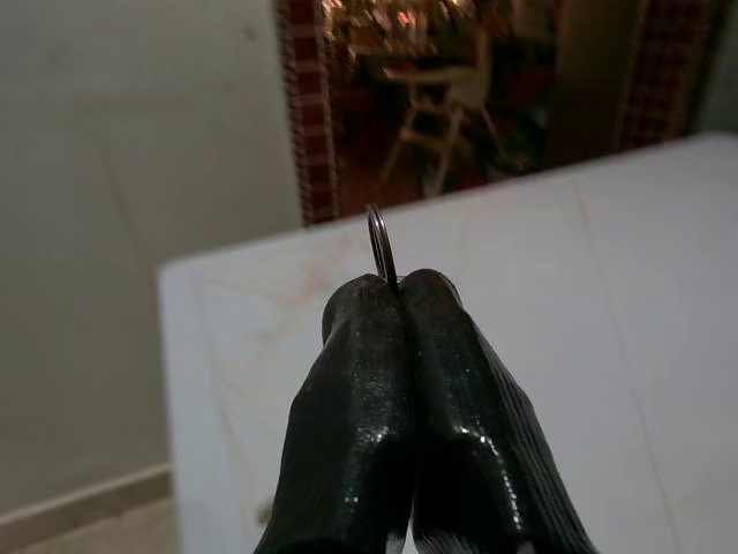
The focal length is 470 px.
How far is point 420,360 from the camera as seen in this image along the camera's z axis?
0.068 meters

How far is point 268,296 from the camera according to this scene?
38.1cm

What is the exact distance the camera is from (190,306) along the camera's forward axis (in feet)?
1.234

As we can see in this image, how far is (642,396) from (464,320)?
0.761 ft

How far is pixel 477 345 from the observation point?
0.068 meters

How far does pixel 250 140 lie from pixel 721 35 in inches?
39.57

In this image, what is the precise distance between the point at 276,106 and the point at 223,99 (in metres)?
0.088

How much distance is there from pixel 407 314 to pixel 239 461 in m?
0.194

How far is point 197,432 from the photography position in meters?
0.257

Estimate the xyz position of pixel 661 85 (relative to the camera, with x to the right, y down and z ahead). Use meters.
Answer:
(0.691, -0.430, 1.084)

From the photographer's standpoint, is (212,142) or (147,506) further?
(147,506)

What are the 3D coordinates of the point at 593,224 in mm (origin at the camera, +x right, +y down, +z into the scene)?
(222, -45, 454)

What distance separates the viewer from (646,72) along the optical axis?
3.587 ft

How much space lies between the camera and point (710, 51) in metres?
1.004

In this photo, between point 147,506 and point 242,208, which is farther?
point 147,506

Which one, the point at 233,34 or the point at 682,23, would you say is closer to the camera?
the point at 233,34

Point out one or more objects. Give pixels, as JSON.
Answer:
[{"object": "thin metal key ring", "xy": [381, 245]}]

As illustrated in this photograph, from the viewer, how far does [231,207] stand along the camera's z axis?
0.847m
